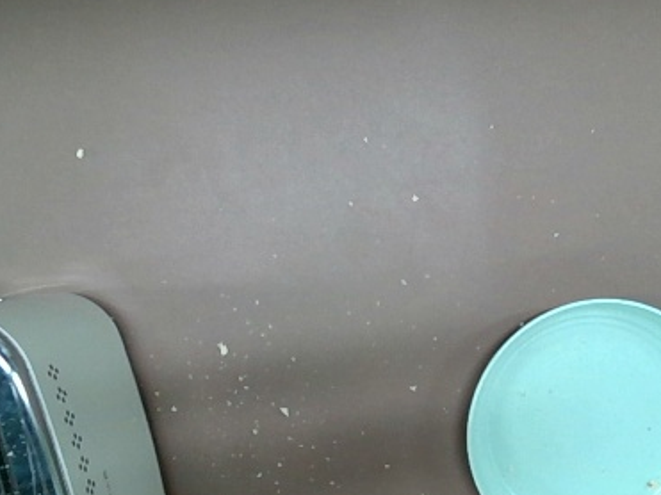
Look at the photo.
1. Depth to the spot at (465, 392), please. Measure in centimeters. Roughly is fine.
approx. 52cm
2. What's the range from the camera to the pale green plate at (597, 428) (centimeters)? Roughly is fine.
approx. 51cm
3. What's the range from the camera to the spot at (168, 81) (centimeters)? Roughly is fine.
approx. 52cm
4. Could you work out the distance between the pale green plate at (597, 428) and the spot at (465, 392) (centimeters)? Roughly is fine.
approx. 10cm
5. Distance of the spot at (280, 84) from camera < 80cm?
yes
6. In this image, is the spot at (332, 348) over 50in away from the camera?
no
